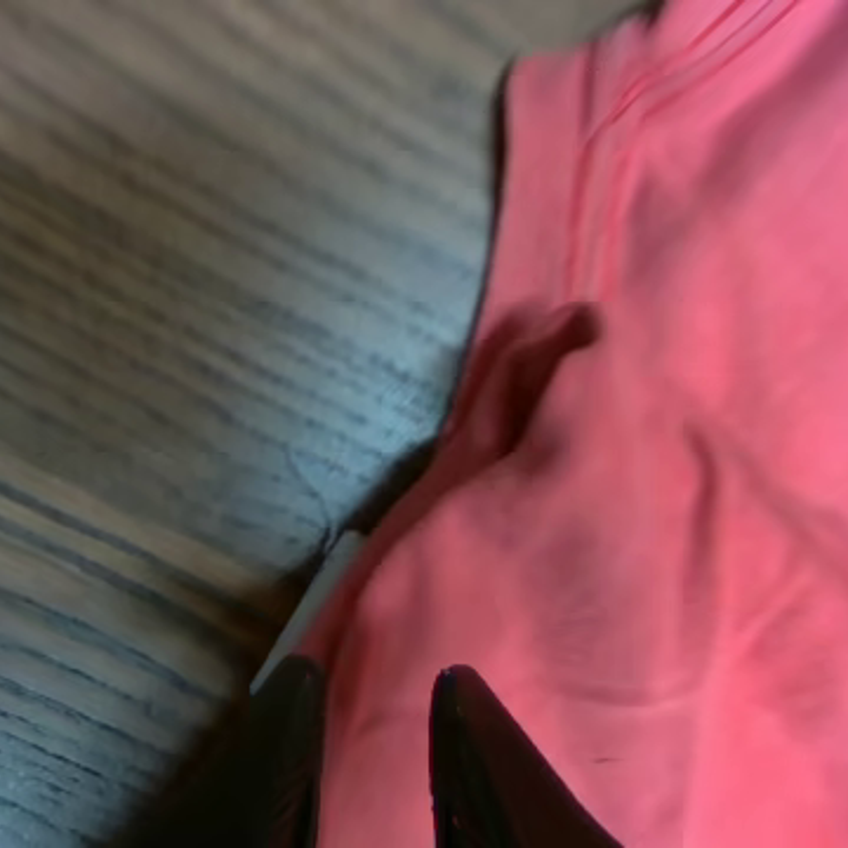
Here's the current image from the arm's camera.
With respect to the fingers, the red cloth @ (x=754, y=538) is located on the right.
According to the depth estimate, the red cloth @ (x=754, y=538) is 14.2 cm from the camera.
